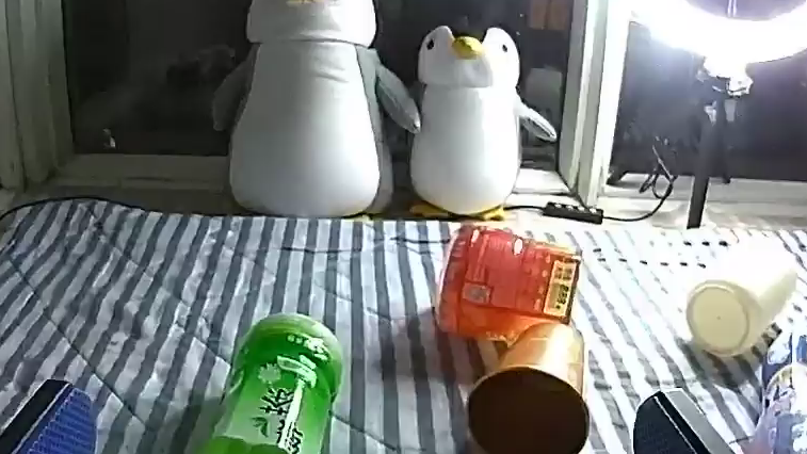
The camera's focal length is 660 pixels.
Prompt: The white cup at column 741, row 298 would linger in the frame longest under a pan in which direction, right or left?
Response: right

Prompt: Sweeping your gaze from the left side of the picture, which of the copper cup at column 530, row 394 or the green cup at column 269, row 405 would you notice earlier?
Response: the green cup

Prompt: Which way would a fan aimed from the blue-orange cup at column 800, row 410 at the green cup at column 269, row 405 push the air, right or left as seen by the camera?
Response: left

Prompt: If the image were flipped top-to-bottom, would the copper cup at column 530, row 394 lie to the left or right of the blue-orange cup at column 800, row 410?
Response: left

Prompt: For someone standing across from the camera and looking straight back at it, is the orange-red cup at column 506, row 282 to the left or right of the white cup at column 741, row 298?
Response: right

